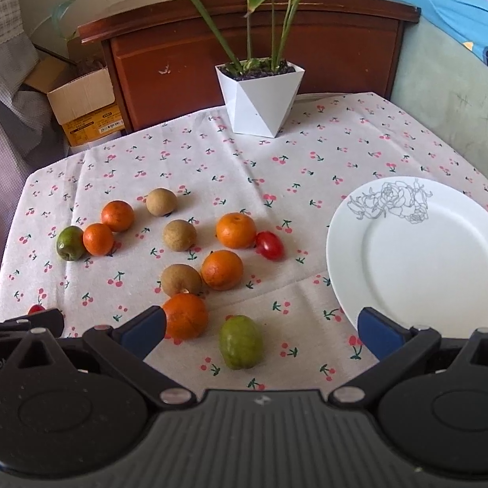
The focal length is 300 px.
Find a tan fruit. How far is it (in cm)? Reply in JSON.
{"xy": [178, 233], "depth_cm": 22.9}
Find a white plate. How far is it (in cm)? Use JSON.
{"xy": [414, 249], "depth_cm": 23.6}
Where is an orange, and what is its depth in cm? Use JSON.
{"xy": [185, 310], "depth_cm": 18.5}
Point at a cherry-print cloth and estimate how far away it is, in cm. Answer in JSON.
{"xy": [335, 144], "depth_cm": 34.4}
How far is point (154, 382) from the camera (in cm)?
6.0
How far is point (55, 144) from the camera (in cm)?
44.9
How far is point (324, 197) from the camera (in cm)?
28.4
